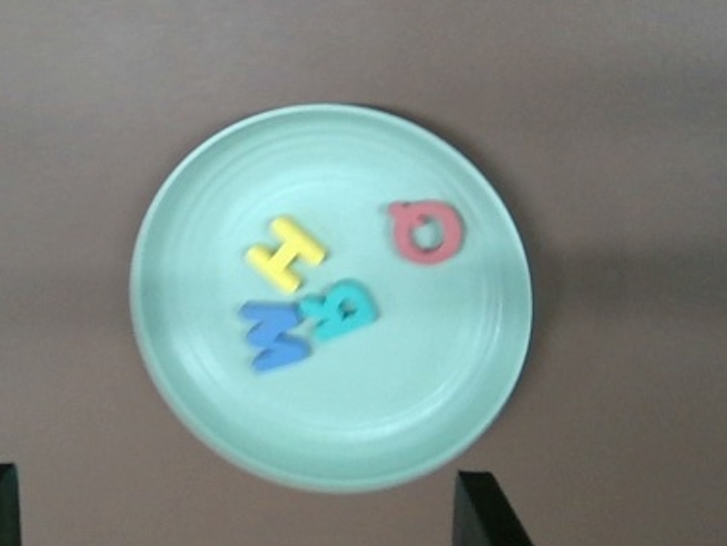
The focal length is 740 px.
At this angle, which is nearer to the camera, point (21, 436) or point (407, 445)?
point (407, 445)

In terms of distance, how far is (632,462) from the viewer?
0.405 meters

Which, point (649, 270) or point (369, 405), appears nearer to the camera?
point (649, 270)

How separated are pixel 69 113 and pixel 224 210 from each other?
0.100 metres

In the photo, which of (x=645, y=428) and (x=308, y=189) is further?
(x=645, y=428)

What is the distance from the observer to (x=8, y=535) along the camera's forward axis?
0.142 m

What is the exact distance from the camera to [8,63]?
14.69 inches

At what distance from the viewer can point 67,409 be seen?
16.87 inches

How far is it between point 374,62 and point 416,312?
12.8 centimetres

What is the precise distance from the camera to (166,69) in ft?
1.207

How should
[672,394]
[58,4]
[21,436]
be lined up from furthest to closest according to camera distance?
[21,436], [672,394], [58,4]

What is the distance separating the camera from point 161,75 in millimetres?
369

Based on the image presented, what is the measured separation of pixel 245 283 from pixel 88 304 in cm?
9.5

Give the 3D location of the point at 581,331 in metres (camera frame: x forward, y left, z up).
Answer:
(0.387, -0.108, -0.029)

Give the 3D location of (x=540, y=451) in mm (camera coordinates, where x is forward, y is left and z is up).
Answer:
(408, -92, -93)

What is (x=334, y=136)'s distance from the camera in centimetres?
35.9

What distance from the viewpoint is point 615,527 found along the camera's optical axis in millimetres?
416

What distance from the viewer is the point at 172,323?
1.287ft

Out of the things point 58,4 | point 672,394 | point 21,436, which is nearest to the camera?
point 58,4

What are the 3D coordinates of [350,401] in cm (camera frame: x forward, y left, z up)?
(40.4, 0.8, -6.9)

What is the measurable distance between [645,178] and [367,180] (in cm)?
13.2

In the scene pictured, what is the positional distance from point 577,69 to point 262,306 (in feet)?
0.637

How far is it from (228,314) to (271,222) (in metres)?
0.058
